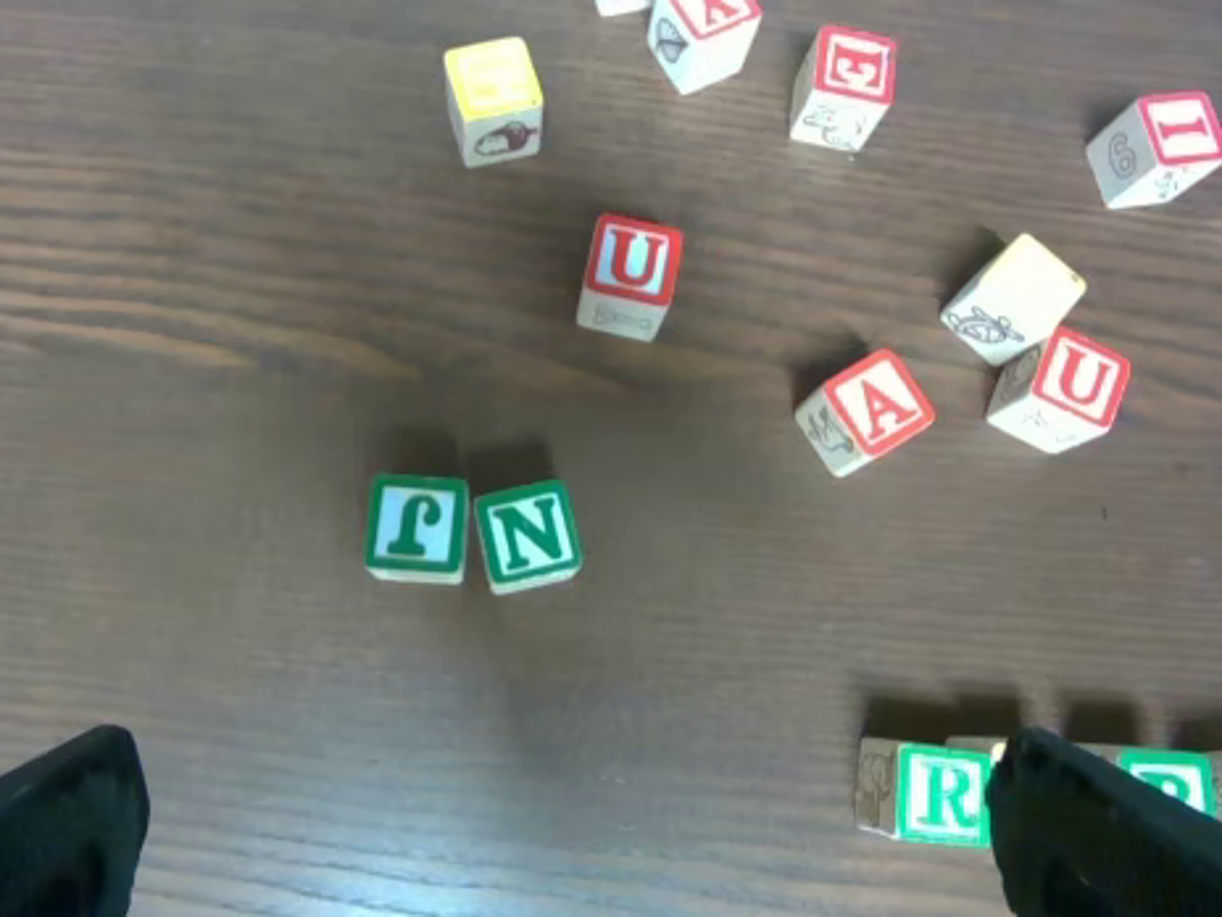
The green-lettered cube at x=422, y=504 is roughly 2.9 cm across.
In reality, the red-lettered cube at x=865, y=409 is 3.8 cm wide.
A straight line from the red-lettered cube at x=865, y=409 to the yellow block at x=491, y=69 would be 17.7 cm long.
